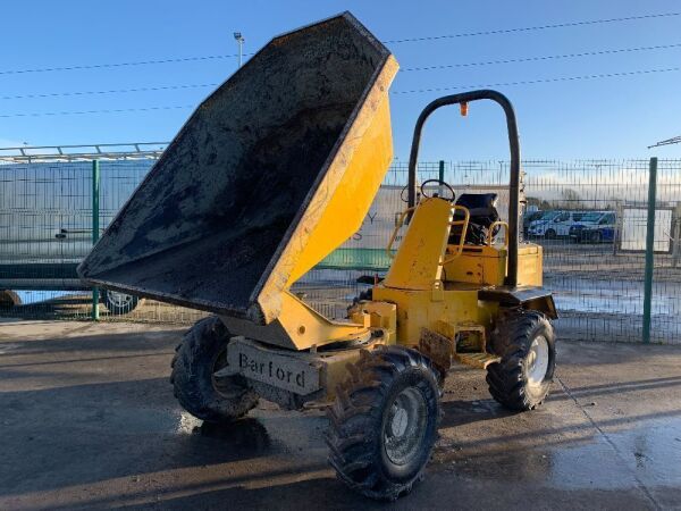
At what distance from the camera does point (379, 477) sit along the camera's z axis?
12.4 ft

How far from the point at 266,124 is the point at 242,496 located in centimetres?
295

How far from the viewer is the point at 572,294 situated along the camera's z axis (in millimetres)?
14469

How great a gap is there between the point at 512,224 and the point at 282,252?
9.58 ft

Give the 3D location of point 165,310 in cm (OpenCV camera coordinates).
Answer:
(-364, 114, 1198)

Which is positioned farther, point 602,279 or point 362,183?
point 602,279

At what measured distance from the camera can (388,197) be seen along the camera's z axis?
1086 cm

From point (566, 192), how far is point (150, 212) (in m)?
7.37

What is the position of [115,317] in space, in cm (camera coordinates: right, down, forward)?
(-415, 114, 1062)

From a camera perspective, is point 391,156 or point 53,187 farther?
point 53,187

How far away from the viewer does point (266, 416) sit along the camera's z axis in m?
5.59

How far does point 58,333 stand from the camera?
9.37 metres

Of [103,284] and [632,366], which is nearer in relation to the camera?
[103,284]

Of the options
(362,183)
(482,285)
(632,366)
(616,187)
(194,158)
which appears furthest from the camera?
(616,187)

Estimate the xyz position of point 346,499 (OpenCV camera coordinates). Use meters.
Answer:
(0.04, 1.68, 3.97)

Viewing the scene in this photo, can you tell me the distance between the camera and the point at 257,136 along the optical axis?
4.99 metres

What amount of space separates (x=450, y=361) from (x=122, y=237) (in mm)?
3006

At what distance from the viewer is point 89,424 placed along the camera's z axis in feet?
17.6

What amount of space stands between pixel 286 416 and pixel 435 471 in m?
1.72

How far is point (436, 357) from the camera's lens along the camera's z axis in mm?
5168

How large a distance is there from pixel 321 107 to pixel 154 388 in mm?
3714

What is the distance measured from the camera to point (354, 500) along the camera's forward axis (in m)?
3.95

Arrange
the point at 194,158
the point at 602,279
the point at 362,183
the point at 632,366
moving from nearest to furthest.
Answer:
the point at 362,183
the point at 194,158
the point at 632,366
the point at 602,279
